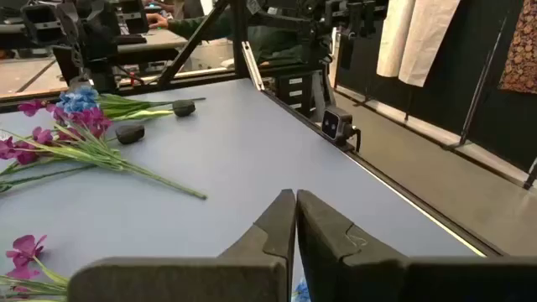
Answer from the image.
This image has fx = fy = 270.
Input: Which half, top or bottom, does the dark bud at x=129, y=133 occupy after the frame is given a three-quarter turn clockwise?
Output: bottom
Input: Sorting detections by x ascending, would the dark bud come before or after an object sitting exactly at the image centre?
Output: before
